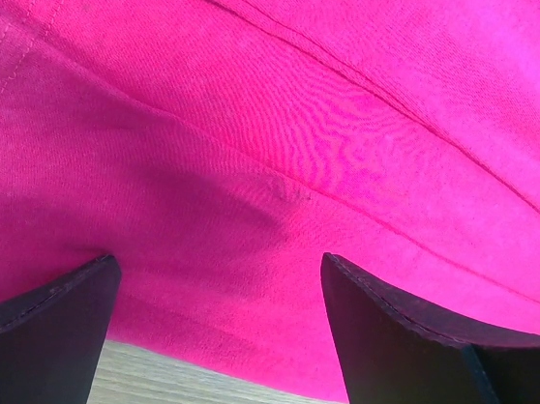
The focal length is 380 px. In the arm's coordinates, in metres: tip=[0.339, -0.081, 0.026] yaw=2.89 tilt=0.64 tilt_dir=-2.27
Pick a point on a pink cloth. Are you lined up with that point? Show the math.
Pink cloth: pixel (214, 133)
Where the gripper would land if lowered vertically: (209, 249)
Offset right in the picture: about 0.002 m
Offset up in the picture: about 0.048 m
Picture right, in the arm's axes = (cos(yaw), sin(yaw)) = (cos(2.89), sin(2.89)) = (-0.969, 0.249)
Picture up, in the arm's axes = (-sin(yaw), cos(yaw)) = (-0.249, -0.969)
Move = offset right * picture right + offset up * picture up = 0.002 * (-0.969, 0.249) + 0.048 * (-0.249, -0.969) = (-0.014, -0.046) m
New position = tip + move = (0.339, -0.081) + (-0.014, -0.046) = (0.325, -0.127) m
Distance to move = sqrt((-0.014)^2 + (-0.046)^2) = 0.048 m
Lined up (within 0.02 m)? 0.048 >= 0.02, so no
